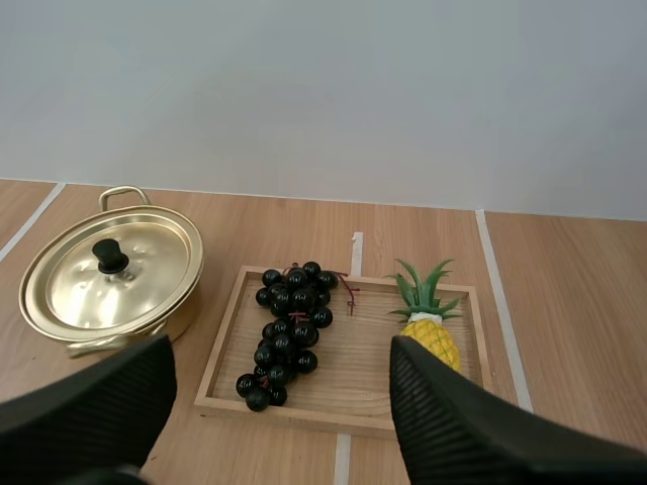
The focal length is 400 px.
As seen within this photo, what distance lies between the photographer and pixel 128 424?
0.091 m

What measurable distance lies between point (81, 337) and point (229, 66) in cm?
30.7

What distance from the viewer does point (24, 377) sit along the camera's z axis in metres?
0.385

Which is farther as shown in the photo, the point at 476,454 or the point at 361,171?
the point at 361,171

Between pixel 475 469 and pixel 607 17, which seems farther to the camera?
pixel 607 17

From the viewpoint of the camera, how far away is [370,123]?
1.508 feet

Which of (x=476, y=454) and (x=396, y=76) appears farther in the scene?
(x=396, y=76)

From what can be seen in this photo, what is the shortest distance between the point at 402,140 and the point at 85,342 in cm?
38.3

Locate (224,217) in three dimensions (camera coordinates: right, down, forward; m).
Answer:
(-0.138, -0.038, 0.535)

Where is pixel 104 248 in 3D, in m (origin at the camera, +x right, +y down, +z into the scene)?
(-0.206, 0.002, 0.363)

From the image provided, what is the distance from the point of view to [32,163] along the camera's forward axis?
0.566m

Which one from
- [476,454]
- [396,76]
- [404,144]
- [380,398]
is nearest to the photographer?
[476,454]

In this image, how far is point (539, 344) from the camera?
1.317ft

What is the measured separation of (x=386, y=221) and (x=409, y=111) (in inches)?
5.76

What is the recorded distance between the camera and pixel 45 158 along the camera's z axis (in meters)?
0.556

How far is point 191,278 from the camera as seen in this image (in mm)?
372

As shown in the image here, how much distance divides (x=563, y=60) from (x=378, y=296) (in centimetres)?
30.1

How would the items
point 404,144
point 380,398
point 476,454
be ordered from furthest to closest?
point 404,144 → point 380,398 → point 476,454

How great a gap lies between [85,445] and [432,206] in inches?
20.23

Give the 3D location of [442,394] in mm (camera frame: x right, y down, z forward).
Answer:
(23, 30, 78)

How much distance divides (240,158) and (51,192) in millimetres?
300

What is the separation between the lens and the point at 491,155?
1.550 ft

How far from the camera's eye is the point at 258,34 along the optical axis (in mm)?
397
